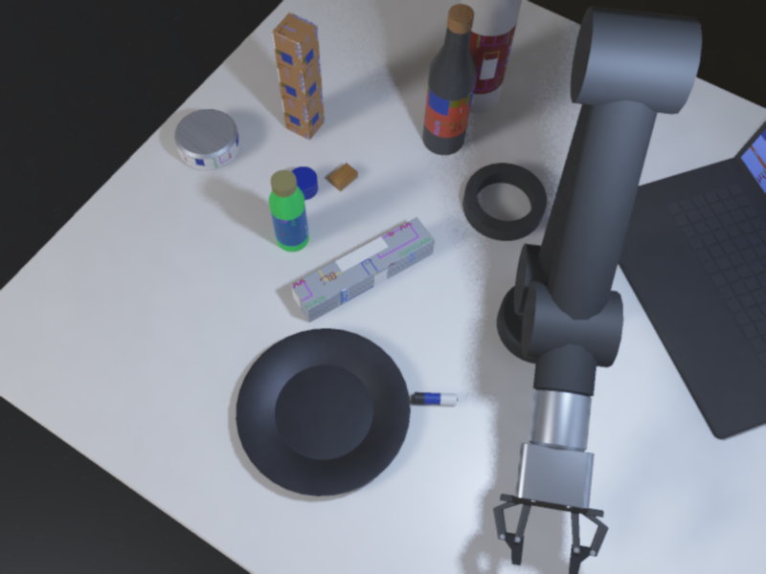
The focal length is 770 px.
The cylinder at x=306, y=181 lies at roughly 102.4 centimeters from the camera.
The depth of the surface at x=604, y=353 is 76.0 centimeters.
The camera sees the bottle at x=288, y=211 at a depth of 92.0 centimeters.
